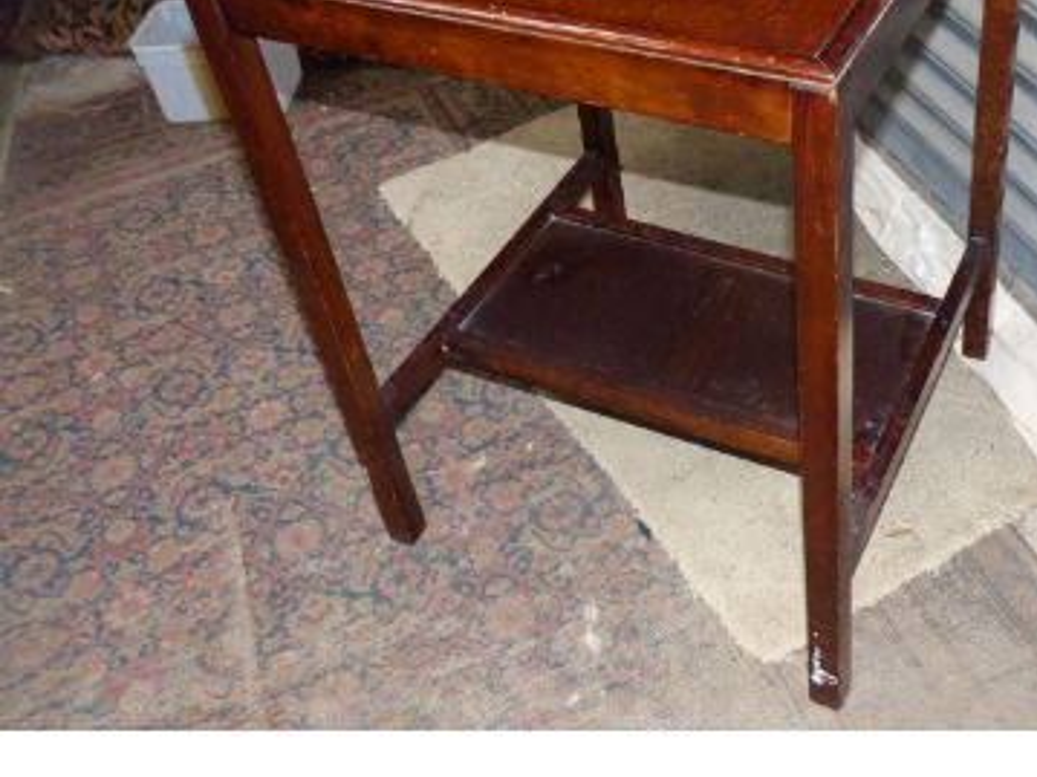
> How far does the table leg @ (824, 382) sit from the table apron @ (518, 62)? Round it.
Approx. 1 foot.
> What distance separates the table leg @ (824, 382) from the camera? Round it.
Approx. 5 feet.
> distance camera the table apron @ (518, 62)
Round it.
Approx. 5 feet.
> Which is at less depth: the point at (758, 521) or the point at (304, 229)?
The point at (304, 229).
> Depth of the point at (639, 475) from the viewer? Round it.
Approx. 7 feet.
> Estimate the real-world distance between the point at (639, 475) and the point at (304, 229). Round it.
Approx. 2 feet.
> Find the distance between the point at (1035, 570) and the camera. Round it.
Approx. 6 feet.
